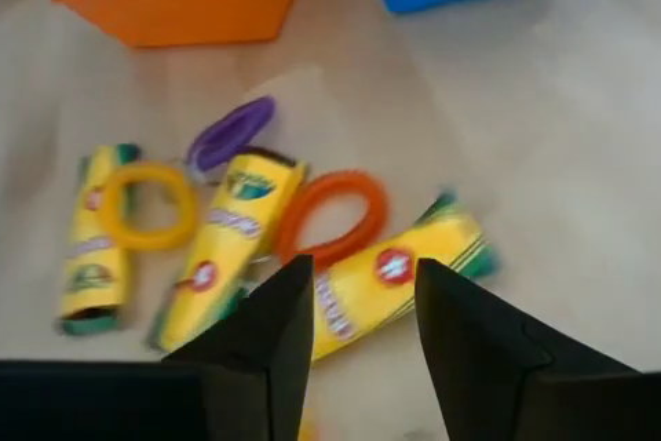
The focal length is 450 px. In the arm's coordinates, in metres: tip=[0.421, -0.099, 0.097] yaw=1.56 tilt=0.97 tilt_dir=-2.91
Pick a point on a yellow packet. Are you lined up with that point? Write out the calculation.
Yellow packet: pixel (365, 287)
Spot straight below the gripper: (413, 351)
Offset right in the image: about -0.012 m
Offset up in the image: about 0.019 m
Image right, in the arm's axes = (cos(yaw), sin(yaw)) = (cos(1.56), sin(1.56)) = (0.011, 1.000)
Image up, in the arm's axes = (-sin(yaw), cos(yaw)) = (-1.000, 0.011)
Move = offset right * image right + offset up * image up = -0.012 * (0.011, 1.000) + 0.019 * (-1.000, 0.011) = (-0.019, -0.012) m
New position = tip + move = (0.421, -0.099) + (-0.019, -0.012) = (0.402, -0.111) m
Distance to move = sqrt((-0.019)^2 + (-0.012)^2) = 0.022 m
Lined up (within 0.02 m)? 0.022 >= 0.02, so no
